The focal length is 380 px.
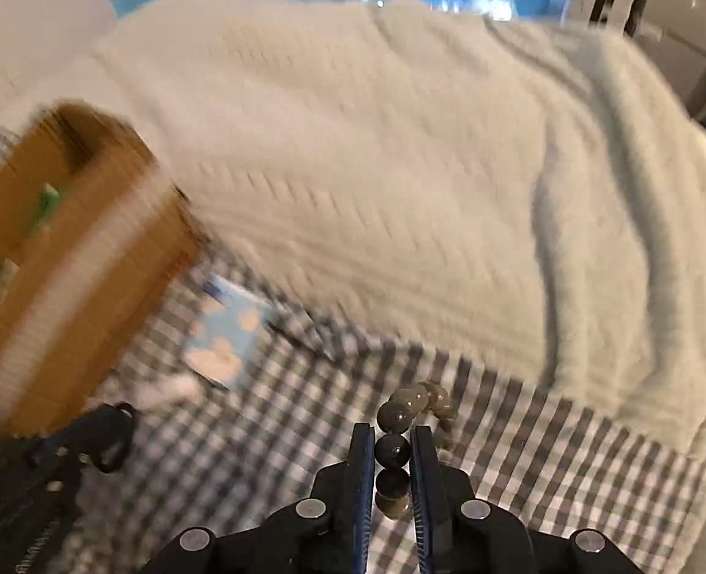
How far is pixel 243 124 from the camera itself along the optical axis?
1.161 ft

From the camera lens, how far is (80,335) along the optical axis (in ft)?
0.747

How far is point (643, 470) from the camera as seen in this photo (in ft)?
0.619

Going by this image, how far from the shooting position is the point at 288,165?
31.1cm

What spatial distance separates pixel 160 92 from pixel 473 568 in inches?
22.37

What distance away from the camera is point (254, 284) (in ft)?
0.973

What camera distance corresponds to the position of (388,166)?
324mm

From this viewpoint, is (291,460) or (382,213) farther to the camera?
(382,213)

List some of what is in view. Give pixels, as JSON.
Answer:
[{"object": "beaded bracelet", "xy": [393, 449]}]

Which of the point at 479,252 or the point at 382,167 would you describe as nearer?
the point at 479,252

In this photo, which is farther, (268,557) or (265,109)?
(265,109)

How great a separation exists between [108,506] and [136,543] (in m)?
0.039

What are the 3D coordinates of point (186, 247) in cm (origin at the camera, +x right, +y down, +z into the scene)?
(-14.1, -3.6, 29.8)

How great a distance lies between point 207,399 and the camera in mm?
271

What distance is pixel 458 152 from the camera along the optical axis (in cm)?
33.4

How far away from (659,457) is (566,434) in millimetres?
88

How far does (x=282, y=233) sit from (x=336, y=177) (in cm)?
6.2

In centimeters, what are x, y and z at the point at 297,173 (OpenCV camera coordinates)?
(-4.7, -9.6, 30.6)
